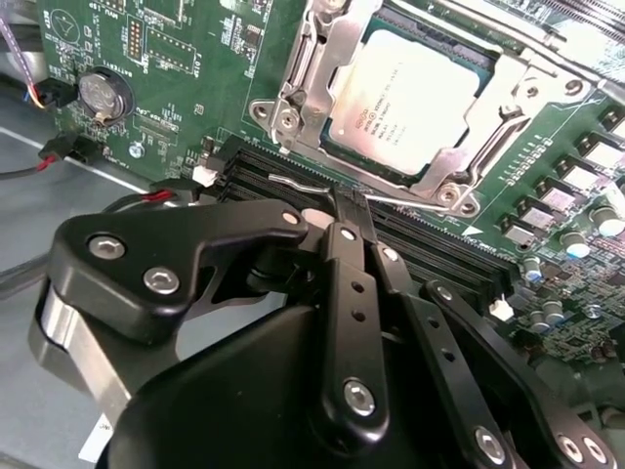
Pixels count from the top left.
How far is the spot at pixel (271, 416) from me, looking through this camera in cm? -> Roughly 6.3 cm from the viewpoint.
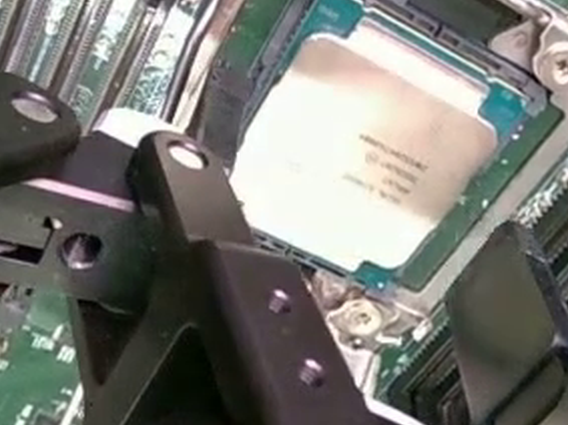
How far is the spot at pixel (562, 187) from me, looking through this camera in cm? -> Roughly 16.6 cm from the viewpoint.
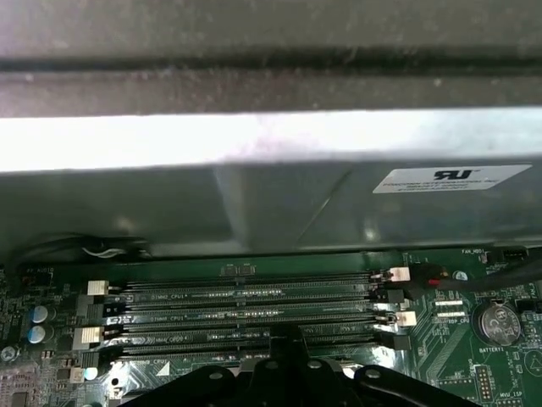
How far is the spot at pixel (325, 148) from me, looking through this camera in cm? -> Roughly 3.2 cm from the viewpoint.
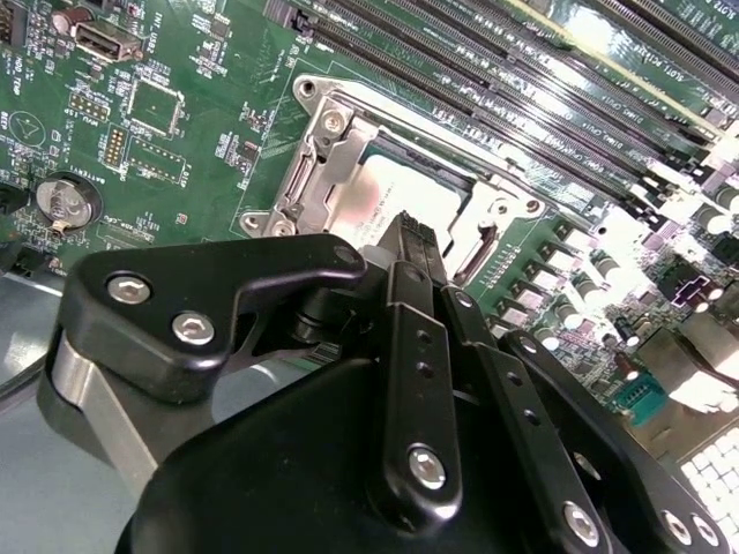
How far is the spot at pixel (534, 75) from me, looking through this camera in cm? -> Roughly 14.9 cm from the viewpoint.
